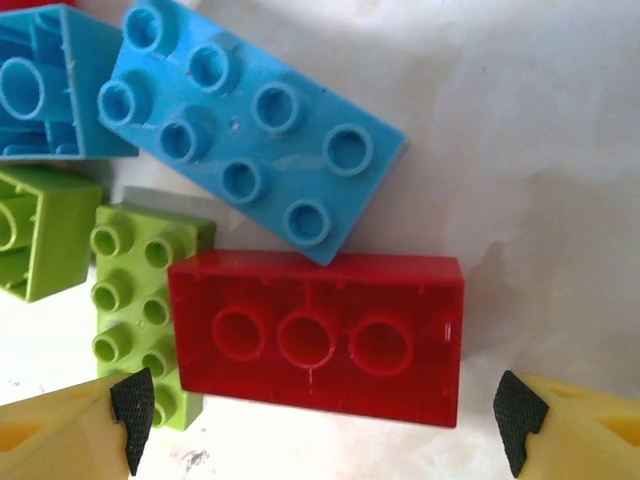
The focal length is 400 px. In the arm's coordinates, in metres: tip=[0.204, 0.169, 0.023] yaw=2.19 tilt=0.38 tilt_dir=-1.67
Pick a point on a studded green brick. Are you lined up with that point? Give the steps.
Studded green brick: at (135, 310)
Spot straight below the gripper: (322, 392)
Offset right in the image ≈ -0.056 m
Offset up in the image ≈ 0.013 m
Image right, in the arm's axes = (cos(yaw), sin(yaw)) = (cos(2.19), sin(2.19)) = (-0.580, 0.814)
Image up, in the arm's axes = (-sin(yaw), cos(yaw)) = (-0.814, -0.580)
Move = offset right × image right + offset up × image up = -0.056 × (-0.580, 0.814) + 0.013 × (-0.814, -0.580) = (0.022, -0.053) m
New position = tip + move = (0.204, 0.169) + (0.022, -0.053) = (0.226, 0.116) m
Distance to move = √(0.022² + (-0.053)²) = 0.057 m
Lined up (within 0.02 m)? 0.057 ≥ 0.02, so no
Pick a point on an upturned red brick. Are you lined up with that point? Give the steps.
Upturned red brick: at (315, 335)
Spot straight below the gripper: (322, 392)
Offset right in the image ≈ -0.002 m
Offset up in the image ≈ 0.014 m
Image right, in the arm's axes = (cos(yaw), sin(yaw)) = (cos(2.19), sin(2.19)) = (-0.580, 0.814)
Image up, in the arm's axes = (-sin(yaw), cos(yaw)) = (-0.814, -0.580)
Move = offset right × image right + offset up × image up = -0.002 × (-0.580, 0.814) + 0.014 × (-0.814, -0.580) = (-0.010, -0.010) m
New position = tip + move = (0.204, 0.169) + (-0.010, -0.010) = (0.194, 0.159) m
Distance to move = √((-0.010)² + (-0.010)²) = 0.014 m
Lined up (within 0.02 m)? 0.014 < 0.02, so yes
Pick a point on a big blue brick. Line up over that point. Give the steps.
Big blue brick: at (255, 130)
Spot straight below the gripper: (322, 392)
Offset right in the image ≈ -0.014 m
Offset up in the image ≈ 0.060 m
Image right, in the arm's axes = (cos(yaw), sin(yaw)) = (cos(2.19), sin(2.19)) = (-0.580, 0.814)
Image up, in the arm's axes = (-sin(yaw), cos(yaw)) = (-0.814, -0.580)
Move = offset right × image right + offset up × image up = -0.014 × (-0.580, 0.814) + 0.060 × (-0.814, -0.580) = (-0.041, -0.046) m
New position = tip + move = (0.204, 0.169) + (-0.041, -0.046) = (0.163, 0.123) m
Distance to move = √((-0.041)² + (-0.046)²) = 0.062 m
Lined up before moving (within 0.02 m)? 0.062 ≥ 0.02, so no
